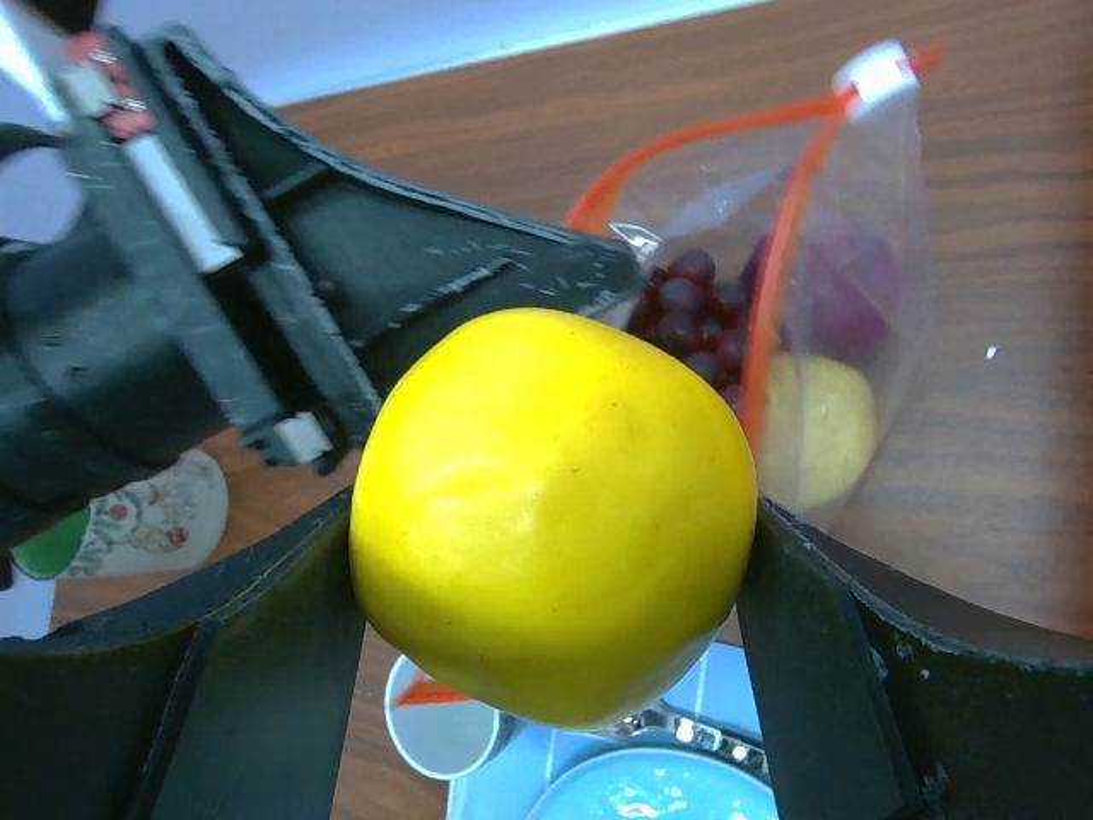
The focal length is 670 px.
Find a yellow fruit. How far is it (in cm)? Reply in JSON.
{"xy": [552, 530], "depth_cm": 9.8}
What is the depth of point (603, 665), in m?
0.105
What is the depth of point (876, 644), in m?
0.078
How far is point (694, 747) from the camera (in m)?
0.364
